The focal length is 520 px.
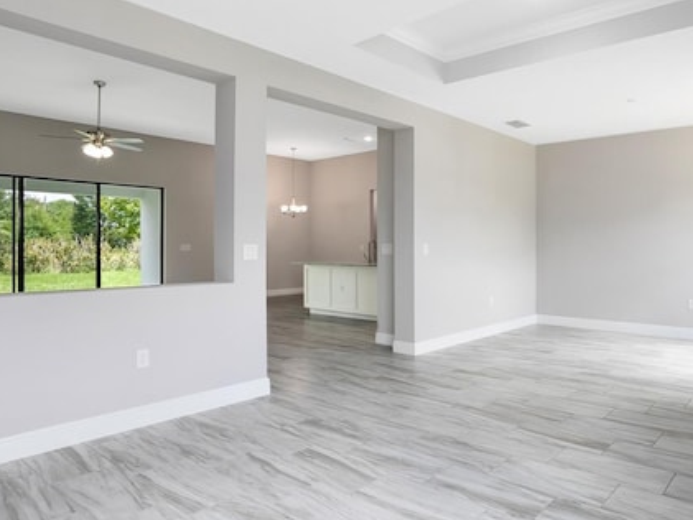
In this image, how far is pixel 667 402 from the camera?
12.0ft

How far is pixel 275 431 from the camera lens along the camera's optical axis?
3.47m

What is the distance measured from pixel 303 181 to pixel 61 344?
8.31 meters

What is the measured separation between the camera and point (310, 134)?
8328mm

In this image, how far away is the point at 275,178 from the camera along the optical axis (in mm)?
10921

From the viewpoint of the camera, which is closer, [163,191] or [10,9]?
[10,9]

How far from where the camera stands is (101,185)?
8475 mm

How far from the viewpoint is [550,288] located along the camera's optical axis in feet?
24.1

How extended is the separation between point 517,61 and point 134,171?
21.5 ft

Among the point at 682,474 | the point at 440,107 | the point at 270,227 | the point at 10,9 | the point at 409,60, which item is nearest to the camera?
the point at 682,474

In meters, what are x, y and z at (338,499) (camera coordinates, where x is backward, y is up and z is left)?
(-2.52, -1.12, 0.03)

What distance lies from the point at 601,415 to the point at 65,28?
419cm

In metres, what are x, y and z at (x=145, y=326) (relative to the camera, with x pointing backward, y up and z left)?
(-3.70, -0.44, 1.31)

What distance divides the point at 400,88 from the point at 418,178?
1.02 metres

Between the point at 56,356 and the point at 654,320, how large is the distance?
21.0ft

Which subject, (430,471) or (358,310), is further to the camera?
(358,310)

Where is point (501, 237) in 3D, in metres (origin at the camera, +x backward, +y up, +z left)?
(-6.81, 0.30, -2.10)

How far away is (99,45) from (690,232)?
21.0 feet

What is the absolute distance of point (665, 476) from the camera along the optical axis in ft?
8.30

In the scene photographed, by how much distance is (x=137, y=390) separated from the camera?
3679mm

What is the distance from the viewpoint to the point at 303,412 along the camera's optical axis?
3.85 metres

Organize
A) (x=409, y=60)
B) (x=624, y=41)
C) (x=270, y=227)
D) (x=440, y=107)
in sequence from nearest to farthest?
(x=624, y=41) < (x=409, y=60) < (x=440, y=107) < (x=270, y=227)

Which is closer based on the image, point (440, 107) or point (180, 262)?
point (440, 107)
